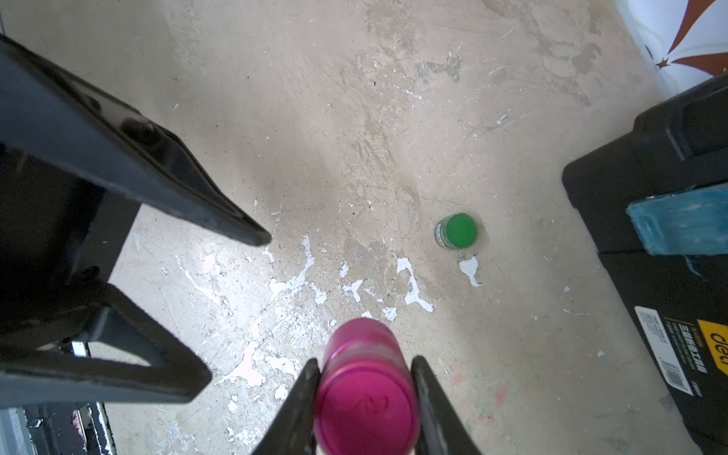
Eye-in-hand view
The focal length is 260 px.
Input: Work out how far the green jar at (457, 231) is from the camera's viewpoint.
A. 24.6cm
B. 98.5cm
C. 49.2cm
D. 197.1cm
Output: A
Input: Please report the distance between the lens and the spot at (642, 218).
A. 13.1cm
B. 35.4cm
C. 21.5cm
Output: C
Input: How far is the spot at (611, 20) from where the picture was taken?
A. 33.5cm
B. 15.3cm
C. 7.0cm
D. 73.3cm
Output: A
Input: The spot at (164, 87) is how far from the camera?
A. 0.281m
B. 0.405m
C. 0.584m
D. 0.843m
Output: A
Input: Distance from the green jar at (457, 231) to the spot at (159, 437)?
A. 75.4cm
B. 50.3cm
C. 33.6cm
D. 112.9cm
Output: C
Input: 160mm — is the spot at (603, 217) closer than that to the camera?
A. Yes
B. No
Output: B
